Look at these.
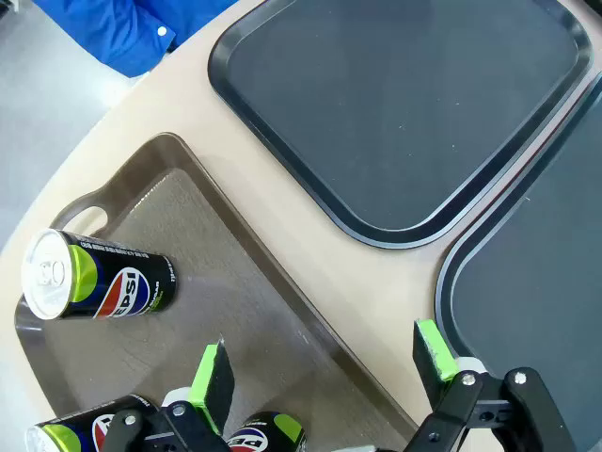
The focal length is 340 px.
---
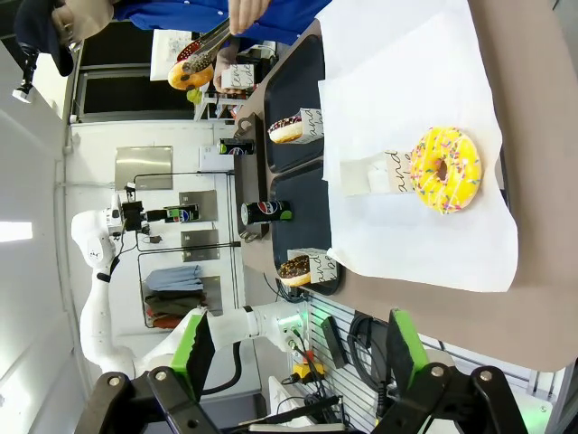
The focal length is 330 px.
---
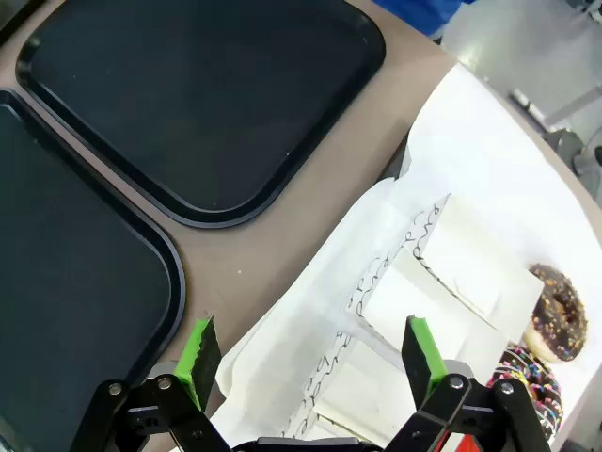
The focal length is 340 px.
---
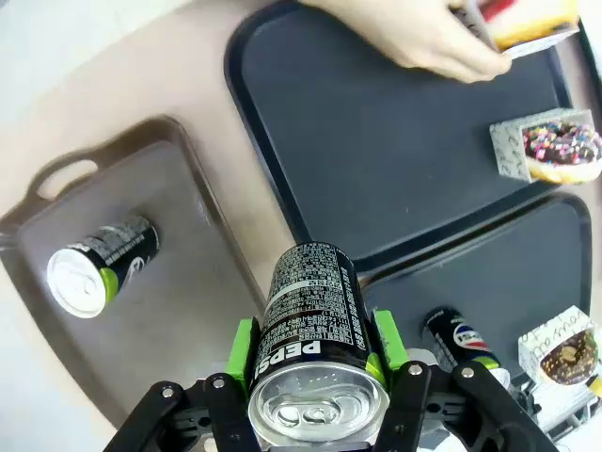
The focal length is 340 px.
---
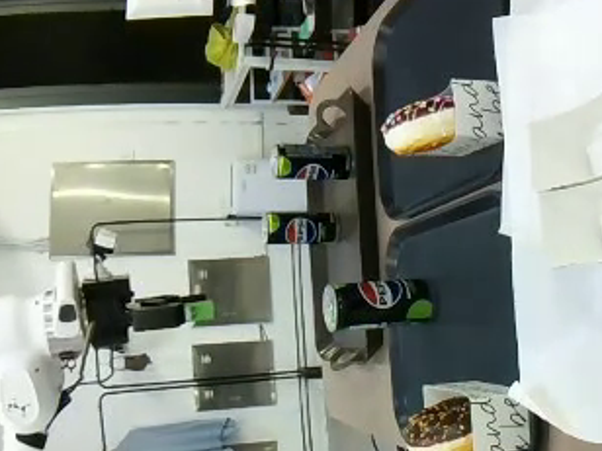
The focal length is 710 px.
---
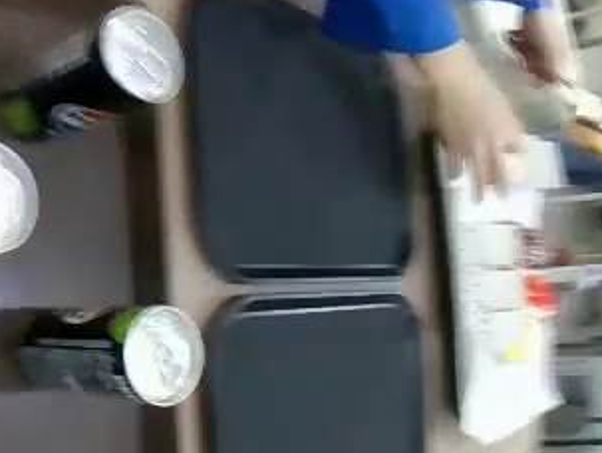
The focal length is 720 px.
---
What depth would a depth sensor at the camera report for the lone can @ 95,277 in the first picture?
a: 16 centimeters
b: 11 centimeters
a

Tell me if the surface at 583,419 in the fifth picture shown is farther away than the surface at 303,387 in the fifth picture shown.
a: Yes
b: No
b

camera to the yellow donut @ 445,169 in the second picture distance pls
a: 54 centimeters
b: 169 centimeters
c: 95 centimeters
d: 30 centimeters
d

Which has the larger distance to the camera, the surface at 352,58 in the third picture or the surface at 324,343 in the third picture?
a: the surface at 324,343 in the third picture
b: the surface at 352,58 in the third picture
b

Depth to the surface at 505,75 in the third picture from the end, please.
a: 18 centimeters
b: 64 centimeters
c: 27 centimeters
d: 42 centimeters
c

